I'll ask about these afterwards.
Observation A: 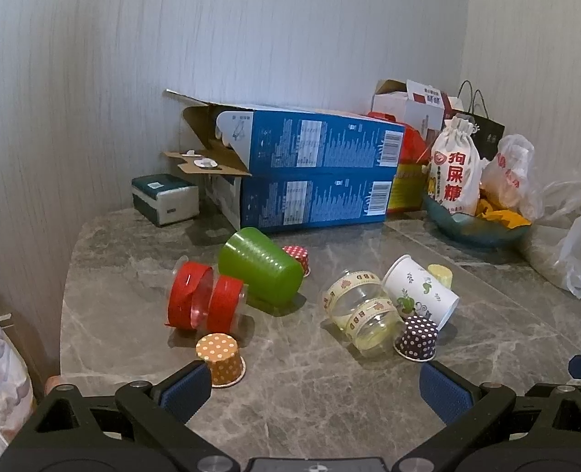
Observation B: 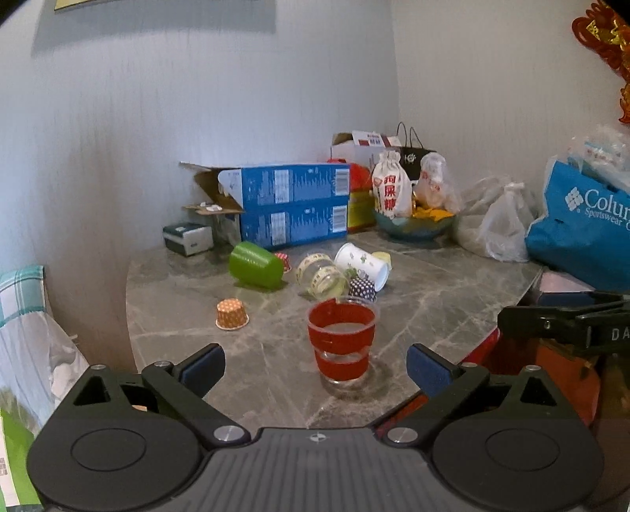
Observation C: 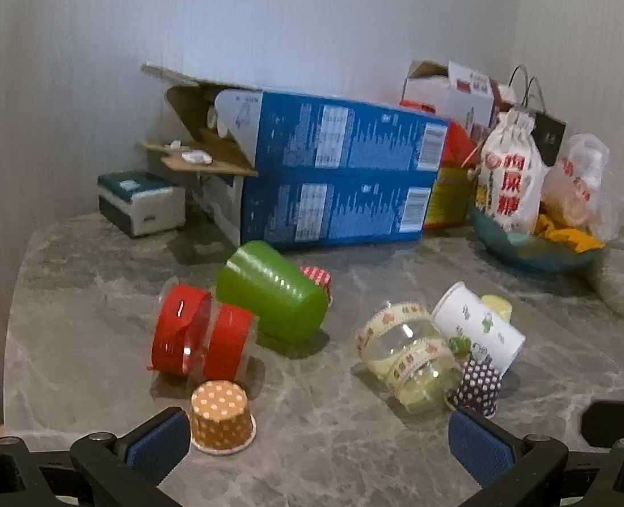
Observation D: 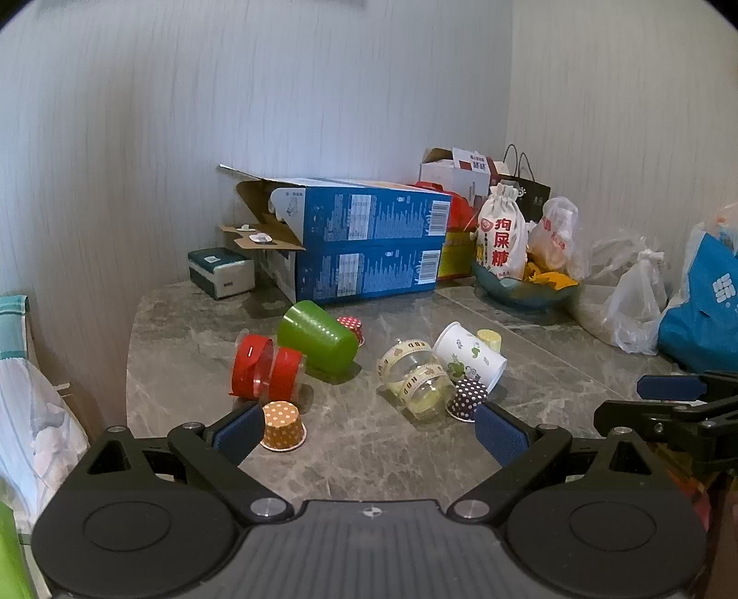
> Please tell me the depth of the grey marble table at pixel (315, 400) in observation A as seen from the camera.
25.9 cm
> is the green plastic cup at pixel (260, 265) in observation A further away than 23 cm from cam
yep
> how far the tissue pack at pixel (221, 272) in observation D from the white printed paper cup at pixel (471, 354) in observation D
43.2 cm
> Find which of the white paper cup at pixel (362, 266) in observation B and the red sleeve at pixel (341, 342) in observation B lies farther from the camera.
the white paper cup
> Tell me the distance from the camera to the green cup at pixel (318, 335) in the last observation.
38.6 cm
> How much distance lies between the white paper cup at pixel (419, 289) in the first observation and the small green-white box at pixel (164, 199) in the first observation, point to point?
43.0 cm
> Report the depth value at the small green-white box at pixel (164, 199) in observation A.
55.4 cm
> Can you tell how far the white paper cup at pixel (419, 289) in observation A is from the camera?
33.9 cm
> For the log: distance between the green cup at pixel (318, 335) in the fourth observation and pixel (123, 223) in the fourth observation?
49.7 cm
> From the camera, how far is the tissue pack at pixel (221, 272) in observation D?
55.6 cm
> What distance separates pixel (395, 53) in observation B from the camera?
100.0 cm
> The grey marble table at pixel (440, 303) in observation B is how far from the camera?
43.8 cm
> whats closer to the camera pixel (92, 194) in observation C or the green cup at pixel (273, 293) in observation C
the green cup at pixel (273, 293) in observation C
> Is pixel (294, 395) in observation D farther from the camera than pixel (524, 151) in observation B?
nope
